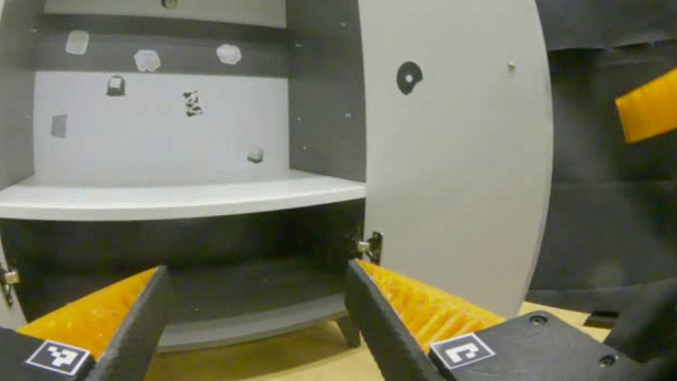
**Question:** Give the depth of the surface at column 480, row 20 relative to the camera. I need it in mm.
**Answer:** Approximately 295 millimetres.

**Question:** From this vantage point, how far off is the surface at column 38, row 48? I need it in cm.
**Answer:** Approximately 37.5 centimetres.

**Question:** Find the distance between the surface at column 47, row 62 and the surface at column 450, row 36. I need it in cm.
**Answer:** Approximately 61.0 centimetres.

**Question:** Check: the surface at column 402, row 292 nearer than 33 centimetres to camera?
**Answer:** Yes.

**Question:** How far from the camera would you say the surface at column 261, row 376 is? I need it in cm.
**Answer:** Approximately 45.4 centimetres.

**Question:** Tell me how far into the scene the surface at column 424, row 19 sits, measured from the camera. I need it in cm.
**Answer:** Approximately 34.9 centimetres.

